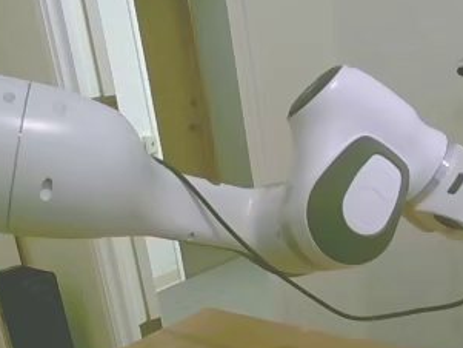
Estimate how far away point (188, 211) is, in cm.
55.2
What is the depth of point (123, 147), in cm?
42.6
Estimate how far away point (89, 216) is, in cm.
42.2
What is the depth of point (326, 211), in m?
0.488
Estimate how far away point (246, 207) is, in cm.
58.9
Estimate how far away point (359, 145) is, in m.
0.507
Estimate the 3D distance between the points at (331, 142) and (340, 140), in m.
0.008
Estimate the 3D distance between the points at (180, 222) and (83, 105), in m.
0.157
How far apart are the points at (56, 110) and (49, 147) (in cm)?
2.7
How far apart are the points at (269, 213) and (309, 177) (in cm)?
7.4
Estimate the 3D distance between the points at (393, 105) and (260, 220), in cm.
16.3
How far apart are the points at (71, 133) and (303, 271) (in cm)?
25.0
